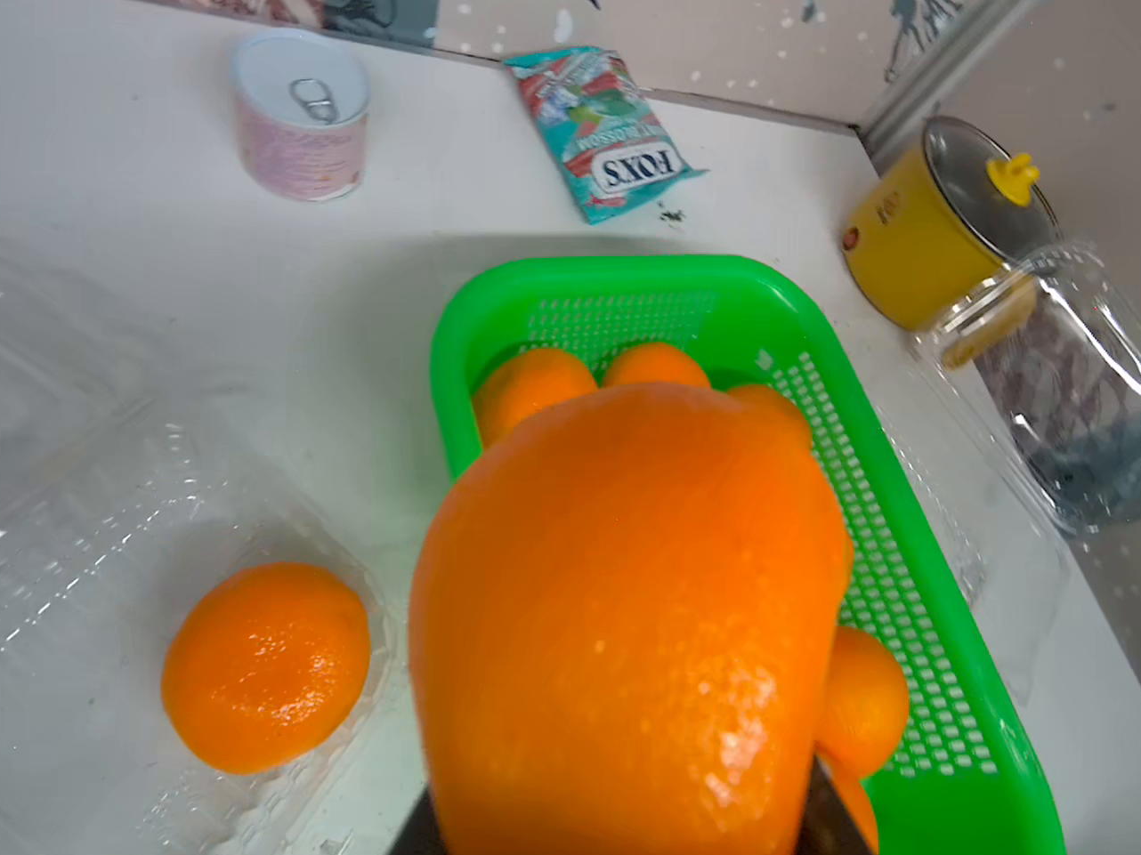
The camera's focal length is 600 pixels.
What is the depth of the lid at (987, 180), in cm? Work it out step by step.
Physical size ≈ 14.7 cm
Opposite edges: (941, 116), (1036, 247)
Apparent size = √((1036 − 941)² + (247 − 116)²) = 162 px
Depth = focal length × physical size / apparent size = 600 × 14.7 / 162 = 54.4 cm
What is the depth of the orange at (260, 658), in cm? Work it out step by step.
Physical size ≈ 7.1 cm
Opposite edges: (201, 599), (332, 731)
Apparent size = √((332 − 201)² + (731 − 599)²) = 186 px
Depth = focal length × physical size / apparent size = 600 × 7.1 / 186 = 22.9 cm
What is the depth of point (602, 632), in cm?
6.4
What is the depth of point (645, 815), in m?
0.061
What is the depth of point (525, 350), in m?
0.348
